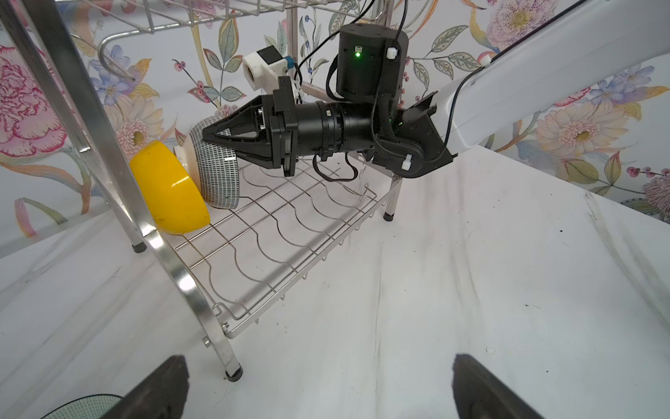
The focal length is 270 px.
lens-to-yellow bowl seen at (169, 194) distance	27.9 cm
lens-to-spot at pixel (389, 137) distance	30.5 cm
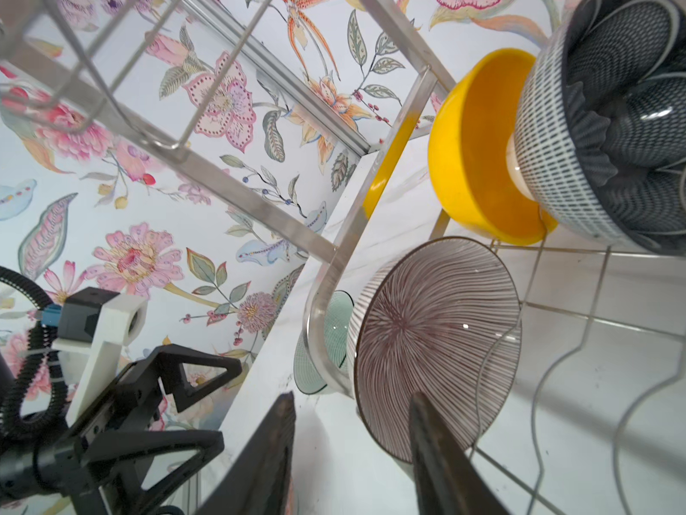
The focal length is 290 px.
lens-to-yellow bowl seen at (464, 179) distance	15.3 cm
lens-to-navy petal bowl seen at (642, 134) distance	15.5 cm
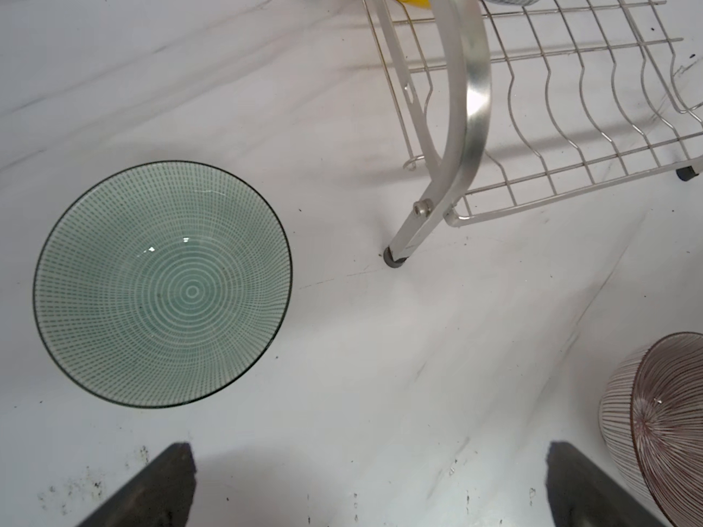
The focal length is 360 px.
lens-to-pale green bowl seen at (163, 285) distance	22.1 cm
lens-to-spot at pixel (385, 376) distance	24.5 cm
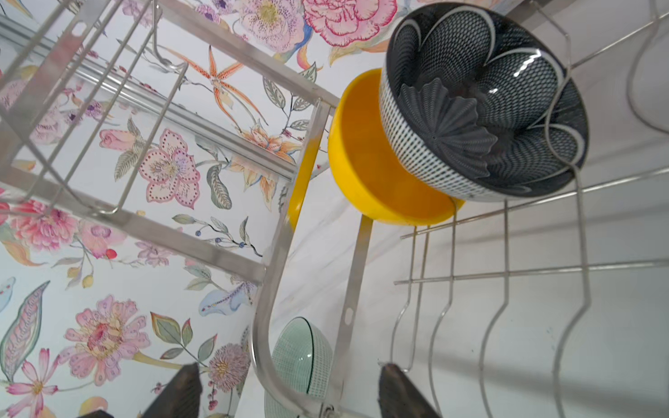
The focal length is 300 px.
lens-to-yellow bowl seen at (360, 157) distance	20.2 cm
lens-to-navy bowl seen at (488, 95) distance	21.9 cm
